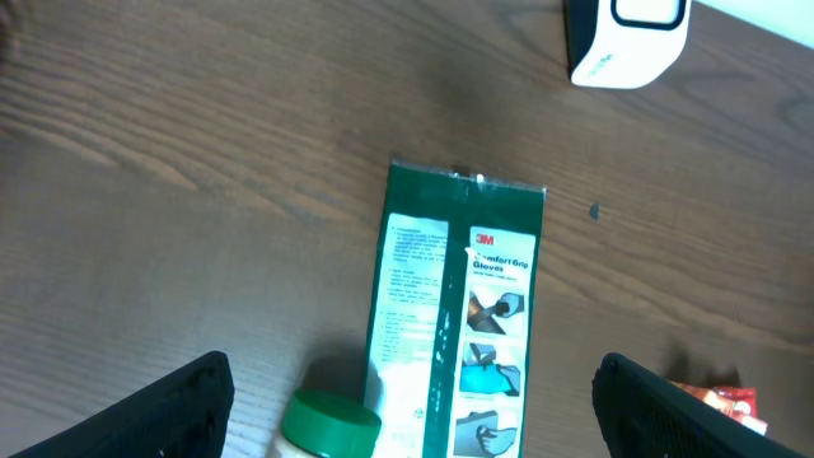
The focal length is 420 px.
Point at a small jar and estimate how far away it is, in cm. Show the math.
Position in the image: (328, 426)
Endpoints: (281, 423), (380, 423)
Span in pixels = 380 - 281 = 99 px
Real span ≈ 6.5 cm
Distance = focal length * real span / span in pixels = 420 * 6.5 / 99 = 27.6 cm
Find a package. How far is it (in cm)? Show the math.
Position in the image: (462, 222)
Endpoints: (371, 308), (531, 324)
Span in pixels = sqrt((531 - 371)^2 + (324 - 308)^2) = 161 px
Real span ≈ 13.6 cm
Distance = focal length * real span / span in pixels = 420 * 13.6 / 161 = 35.5 cm
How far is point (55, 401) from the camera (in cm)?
28.5
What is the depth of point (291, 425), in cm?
26.1
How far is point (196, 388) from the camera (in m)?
0.08
